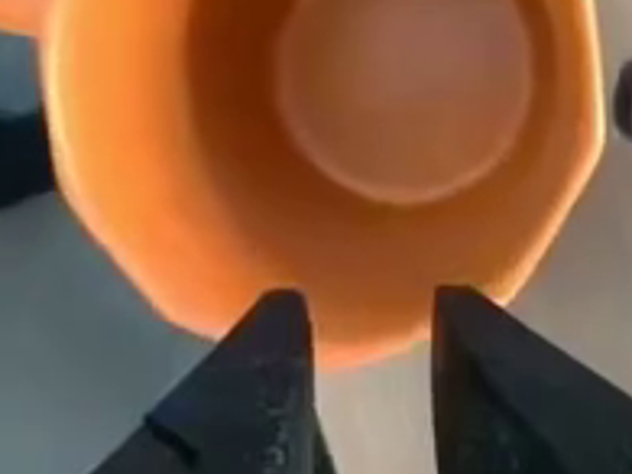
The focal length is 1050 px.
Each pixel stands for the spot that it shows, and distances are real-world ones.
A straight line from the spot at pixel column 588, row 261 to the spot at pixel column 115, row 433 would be 1038 mm long.
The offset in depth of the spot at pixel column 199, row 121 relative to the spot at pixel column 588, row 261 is -37 mm.
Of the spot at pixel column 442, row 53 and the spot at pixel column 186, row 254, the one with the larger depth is the spot at pixel column 442, row 53.
